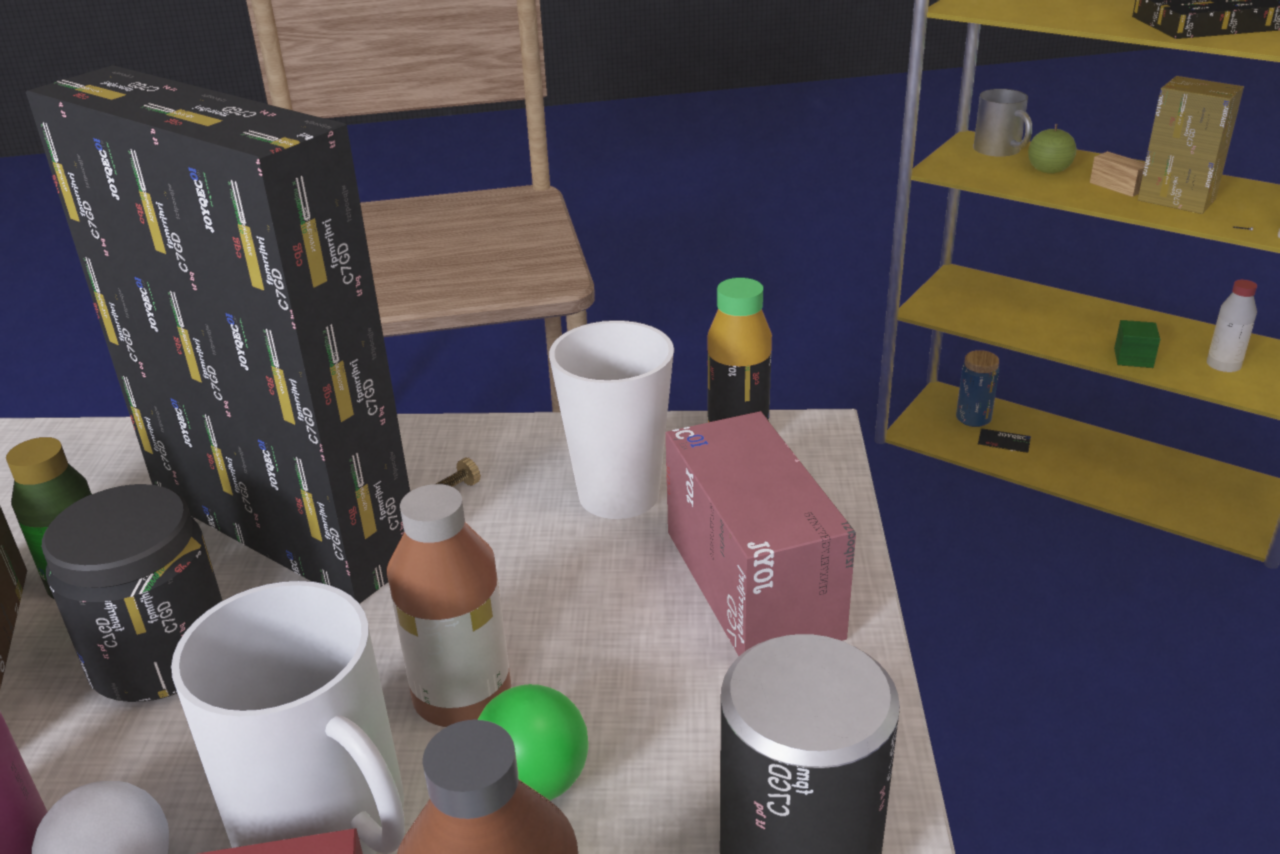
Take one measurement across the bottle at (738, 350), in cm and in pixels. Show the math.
True size ~ 4.1 cm
Edge pixels: (708, 350), (770, 350)
Size in pixels = 770 - 708 = 62 px
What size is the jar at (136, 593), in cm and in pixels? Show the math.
True size ~ 11.7 cm
Edge pixels: (102, 490), (171, 695)
Size in pixels = sqrt((171 - 102)**2 + (695 - 490)**2) = 216 px
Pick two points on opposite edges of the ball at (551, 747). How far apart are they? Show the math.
True size ~ 5.3 cm
Edge pixels: (510, 688), (574, 781)
Size in pixels = sqrt((574 - 510)**2 + (781 - 688)**2) = 113 px
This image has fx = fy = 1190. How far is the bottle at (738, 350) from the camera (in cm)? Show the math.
Depth = focal length * true size / size in pixels = 1190 * 4.1 / 62 = 78.7 cm
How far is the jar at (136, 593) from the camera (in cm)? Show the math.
Depth = focal length * true size / size in pixels = 1190 * 11.7 / 216 = 64.5 cm
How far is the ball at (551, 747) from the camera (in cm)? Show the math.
Depth = focal length * true size / size in pixels = 1190 * 5.3 / 113 = 55.8 cm
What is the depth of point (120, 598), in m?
0.605
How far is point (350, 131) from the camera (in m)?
3.569
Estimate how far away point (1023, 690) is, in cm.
160.3
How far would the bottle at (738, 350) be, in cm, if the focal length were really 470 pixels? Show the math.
Depth = focal length * true size / size in pixels = 470 * 4.1 / 62 = 31.1 cm
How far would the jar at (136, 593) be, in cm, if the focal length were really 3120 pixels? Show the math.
Depth = focal length * true size / size in pixels = 3120 * 11.7 / 216 = 169.0 cm
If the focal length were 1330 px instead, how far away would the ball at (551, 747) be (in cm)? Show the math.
Depth = focal length * true size / size in pixels = 1330 * 5.3 / 113 = 62.4 cm
